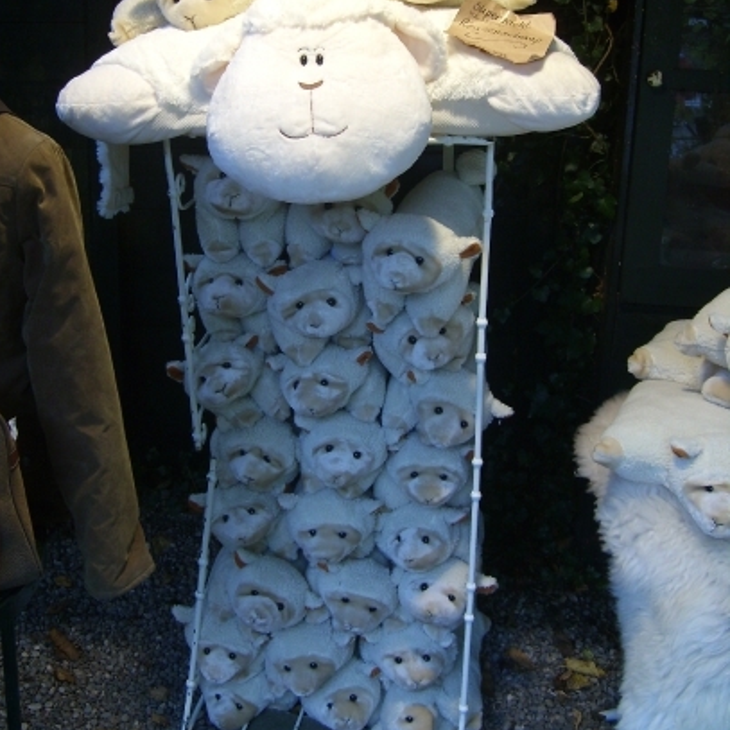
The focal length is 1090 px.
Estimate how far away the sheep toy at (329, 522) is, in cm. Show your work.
Opposite edges: (280, 526), (375, 526)
True span: about 18.5 cm
Span in pixels = 375 - 280 = 95 px
Depth = focal length * true span / span in pixels = 1090 * 18.5 / 95 = 212.3 cm
